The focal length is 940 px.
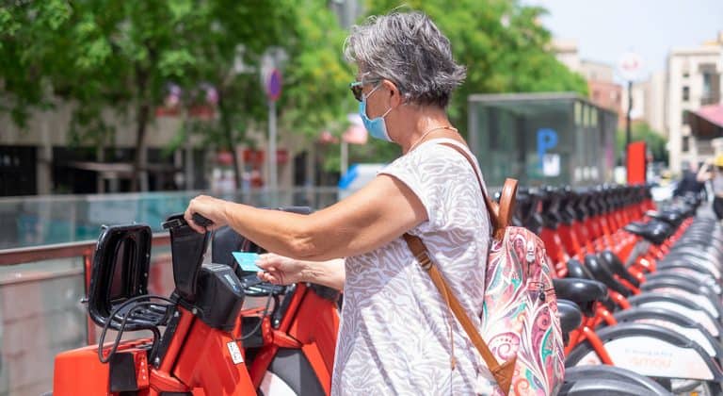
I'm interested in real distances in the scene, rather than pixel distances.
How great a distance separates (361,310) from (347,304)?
64mm

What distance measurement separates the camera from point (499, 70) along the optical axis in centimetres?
2945

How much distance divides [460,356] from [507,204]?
382mm

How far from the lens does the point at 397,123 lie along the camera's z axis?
2148mm

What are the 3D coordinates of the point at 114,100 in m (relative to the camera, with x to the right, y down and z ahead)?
(-5.92, -2.34, 22.42)

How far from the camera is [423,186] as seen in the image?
2.01 metres

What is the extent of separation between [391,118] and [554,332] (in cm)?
64

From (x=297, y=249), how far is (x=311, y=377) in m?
1.17

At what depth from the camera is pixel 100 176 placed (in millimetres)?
31578

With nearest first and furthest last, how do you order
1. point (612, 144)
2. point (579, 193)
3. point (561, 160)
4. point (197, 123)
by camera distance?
point (579, 193) → point (561, 160) → point (612, 144) → point (197, 123)

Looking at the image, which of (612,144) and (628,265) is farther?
(612,144)

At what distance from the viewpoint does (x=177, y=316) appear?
2.45m

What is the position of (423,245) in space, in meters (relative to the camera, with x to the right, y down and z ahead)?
(0.14, 0.10, 2.05)

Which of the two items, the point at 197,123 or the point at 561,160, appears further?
the point at 197,123

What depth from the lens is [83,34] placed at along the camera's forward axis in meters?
14.6

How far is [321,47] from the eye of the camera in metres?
25.6

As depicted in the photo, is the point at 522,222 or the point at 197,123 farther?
the point at 197,123

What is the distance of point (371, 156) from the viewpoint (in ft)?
146

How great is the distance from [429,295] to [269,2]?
18.1 meters

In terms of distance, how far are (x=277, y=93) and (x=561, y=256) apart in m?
11.8

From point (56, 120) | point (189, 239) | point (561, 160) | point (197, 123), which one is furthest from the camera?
point (56, 120)

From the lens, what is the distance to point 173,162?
35.0 metres

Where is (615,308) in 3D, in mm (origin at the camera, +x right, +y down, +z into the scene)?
(1348, 588, 4969)
